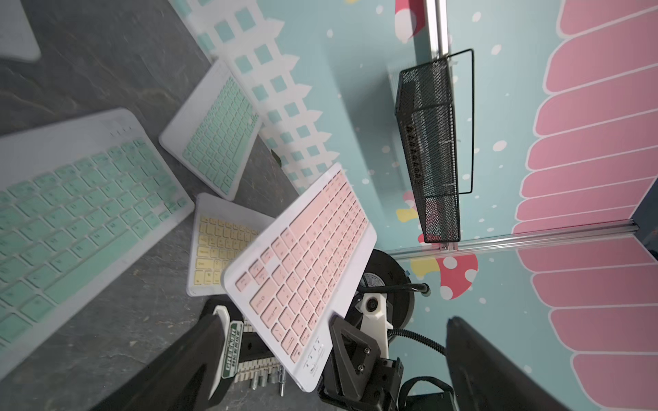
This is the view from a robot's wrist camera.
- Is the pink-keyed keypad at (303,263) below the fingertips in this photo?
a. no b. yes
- a
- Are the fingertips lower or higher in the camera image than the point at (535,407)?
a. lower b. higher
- b
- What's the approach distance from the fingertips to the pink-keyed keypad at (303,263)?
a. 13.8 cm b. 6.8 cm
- a
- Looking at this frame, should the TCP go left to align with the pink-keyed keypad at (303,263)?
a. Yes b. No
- a
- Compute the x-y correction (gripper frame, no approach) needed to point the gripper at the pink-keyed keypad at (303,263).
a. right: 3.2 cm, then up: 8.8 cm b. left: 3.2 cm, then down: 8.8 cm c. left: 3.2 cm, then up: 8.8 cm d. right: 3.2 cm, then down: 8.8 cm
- b
